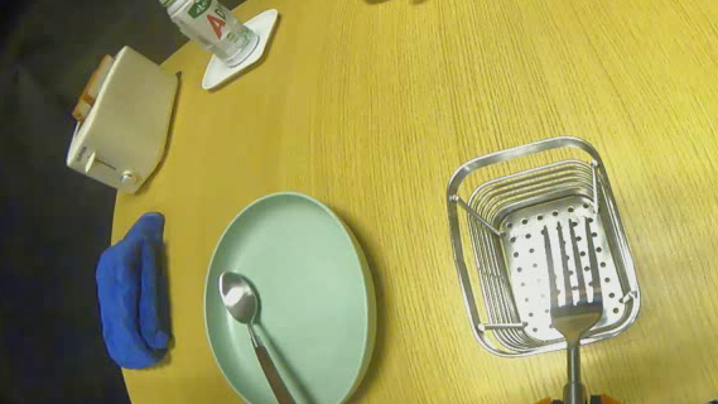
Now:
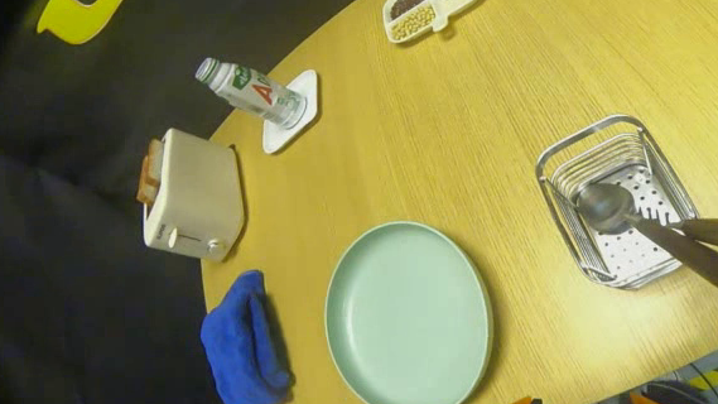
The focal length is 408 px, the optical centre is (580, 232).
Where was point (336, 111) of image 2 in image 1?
[280, 58]
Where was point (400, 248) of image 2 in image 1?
[292, 223]
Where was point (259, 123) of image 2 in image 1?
[207, 56]
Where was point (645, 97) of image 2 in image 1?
[614, 116]
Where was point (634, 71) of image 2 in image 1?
[609, 82]
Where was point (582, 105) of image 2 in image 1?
[538, 109]
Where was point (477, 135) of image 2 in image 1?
[410, 118]
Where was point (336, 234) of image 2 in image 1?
[239, 196]
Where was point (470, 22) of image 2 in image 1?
out of view
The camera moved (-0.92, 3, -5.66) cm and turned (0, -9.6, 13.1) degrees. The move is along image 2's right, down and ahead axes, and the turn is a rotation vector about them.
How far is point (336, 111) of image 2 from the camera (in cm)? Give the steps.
Same point in image 1: (280, 58)
Lens distortion: too large to triangulate
Estimated depth ≈ 45.9 cm
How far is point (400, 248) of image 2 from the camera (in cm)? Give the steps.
Same point in image 1: (292, 223)
Lens distortion: too large to triangulate
Estimated depth ≈ 37.3 cm
